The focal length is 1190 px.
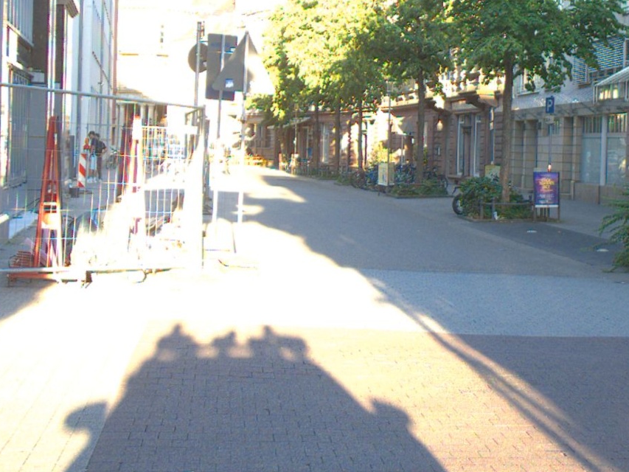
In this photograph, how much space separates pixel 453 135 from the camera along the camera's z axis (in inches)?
2412

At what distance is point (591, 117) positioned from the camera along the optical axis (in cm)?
4179

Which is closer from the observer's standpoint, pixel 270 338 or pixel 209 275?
pixel 270 338

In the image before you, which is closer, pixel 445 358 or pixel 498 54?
pixel 445 358

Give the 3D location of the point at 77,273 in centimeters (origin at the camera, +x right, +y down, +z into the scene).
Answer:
(-255, 39, 1292)

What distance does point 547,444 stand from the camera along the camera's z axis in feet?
22.3

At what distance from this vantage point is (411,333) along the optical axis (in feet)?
35.7

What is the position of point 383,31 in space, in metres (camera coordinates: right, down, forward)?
(2.59, -7.30, 44.31)

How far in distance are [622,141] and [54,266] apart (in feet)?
91.9

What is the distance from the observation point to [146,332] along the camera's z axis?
10053 millimetres

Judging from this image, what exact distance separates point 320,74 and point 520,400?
5154 centimetres

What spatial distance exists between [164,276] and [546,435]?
809 cm

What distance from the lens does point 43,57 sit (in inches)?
1079

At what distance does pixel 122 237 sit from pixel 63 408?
259 inches

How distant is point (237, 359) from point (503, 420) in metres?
2.35

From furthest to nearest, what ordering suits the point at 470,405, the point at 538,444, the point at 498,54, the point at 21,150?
the point at 498,54 → the point at 21,150 → the point at 470,405 → the point at 538,444

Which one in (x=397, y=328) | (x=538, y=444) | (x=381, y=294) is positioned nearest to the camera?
(x=538, y=444)

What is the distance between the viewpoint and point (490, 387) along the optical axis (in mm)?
8467

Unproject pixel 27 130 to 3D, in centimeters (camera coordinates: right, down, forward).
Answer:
(-642, -226, 2677)

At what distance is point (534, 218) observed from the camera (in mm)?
31486

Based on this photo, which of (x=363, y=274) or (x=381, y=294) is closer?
(x=381, y=294)

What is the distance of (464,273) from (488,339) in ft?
21.9

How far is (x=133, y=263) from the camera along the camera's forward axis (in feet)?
45.1
